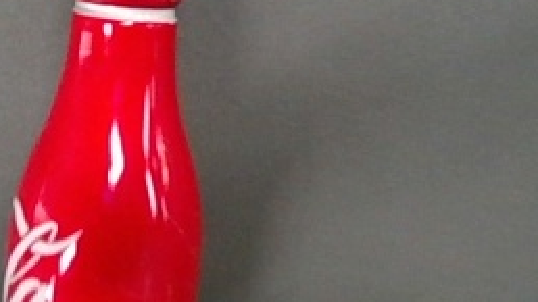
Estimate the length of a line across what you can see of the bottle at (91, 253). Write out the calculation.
Real size: about 4.8 cm
Opposite edges: (7, 244), (202, 265)
Size in the image = sqrt((202 - 7)^2 + (265 - 244)^2) = 196 px
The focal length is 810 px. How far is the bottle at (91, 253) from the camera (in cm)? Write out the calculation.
Depth = focal length * real size / size in the image = 810 * 4.8 / 196 = 19.8 cm
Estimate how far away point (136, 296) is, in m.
0.185
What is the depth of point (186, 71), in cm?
23.2
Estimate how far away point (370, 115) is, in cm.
23.5
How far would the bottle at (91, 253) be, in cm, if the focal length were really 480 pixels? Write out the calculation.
Depth = focal length * real size / size in the image = 480 * 4.8 / 196 = 11.8 cm
